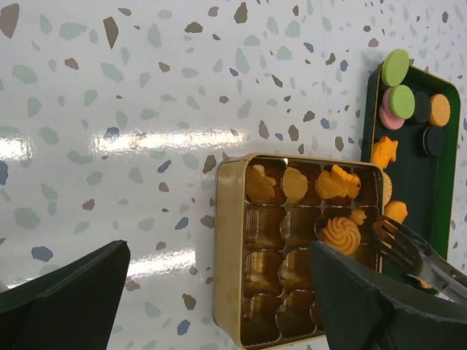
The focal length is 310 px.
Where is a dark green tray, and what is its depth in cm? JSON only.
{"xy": [421, 178], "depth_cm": 46.4}
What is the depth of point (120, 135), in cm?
27.8
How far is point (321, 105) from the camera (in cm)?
37.8
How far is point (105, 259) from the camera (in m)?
0.120
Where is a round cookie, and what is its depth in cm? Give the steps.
Location: (441, 110)
Opposite edges: (439, 126), (440, 94)
Size in the image = √((440 - 439)² + (126 - 94)²) = 32 px
Actual size ≈ 4.7 cm
Depth = focal length × actual size / size in the image = 310 × 4.7 / 32 = 45.5 cm
